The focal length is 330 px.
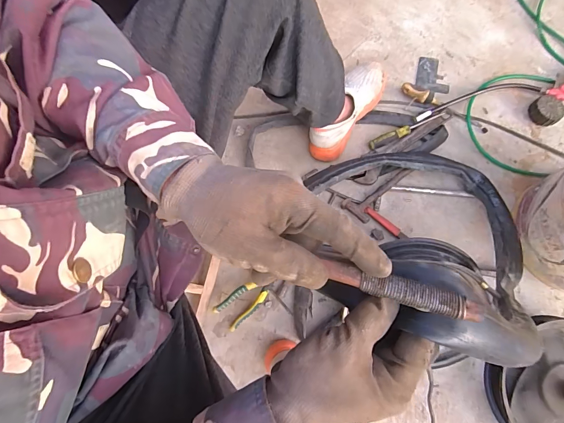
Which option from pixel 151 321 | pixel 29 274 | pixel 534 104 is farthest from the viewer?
pixel 534 104

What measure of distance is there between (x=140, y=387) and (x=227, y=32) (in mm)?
393

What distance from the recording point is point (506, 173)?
0.768 meters

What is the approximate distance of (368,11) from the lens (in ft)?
2.944

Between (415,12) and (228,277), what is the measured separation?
2.766 ft

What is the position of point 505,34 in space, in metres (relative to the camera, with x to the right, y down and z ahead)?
(0.584, -0.463, 0.853)

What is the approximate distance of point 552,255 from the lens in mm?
619

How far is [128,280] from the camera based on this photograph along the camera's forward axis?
1.184 feet

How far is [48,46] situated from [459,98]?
2.690 ft

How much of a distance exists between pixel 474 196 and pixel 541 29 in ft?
1.721

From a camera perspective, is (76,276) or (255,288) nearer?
(76,276)

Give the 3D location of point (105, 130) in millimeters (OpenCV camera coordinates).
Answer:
(-136, -63, 263)

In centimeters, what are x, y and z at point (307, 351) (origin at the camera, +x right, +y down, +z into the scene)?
(1.9, 10.1, 24.1)

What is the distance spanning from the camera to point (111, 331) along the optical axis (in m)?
0.339

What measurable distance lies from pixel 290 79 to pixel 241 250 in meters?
0.396

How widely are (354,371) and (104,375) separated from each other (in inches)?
9.27

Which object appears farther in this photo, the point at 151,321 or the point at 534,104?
the point at 534,104

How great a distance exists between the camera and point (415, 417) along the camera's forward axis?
0.680 metres

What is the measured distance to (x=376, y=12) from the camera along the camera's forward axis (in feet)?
2.929

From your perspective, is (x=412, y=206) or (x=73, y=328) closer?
(x=73, y=328)

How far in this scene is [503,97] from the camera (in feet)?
2.626

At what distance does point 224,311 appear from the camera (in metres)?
0.768

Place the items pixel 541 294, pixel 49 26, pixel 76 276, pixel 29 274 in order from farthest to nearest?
pixel 541 294, pixel 49 26, pixel 76 276, pixel 29 274
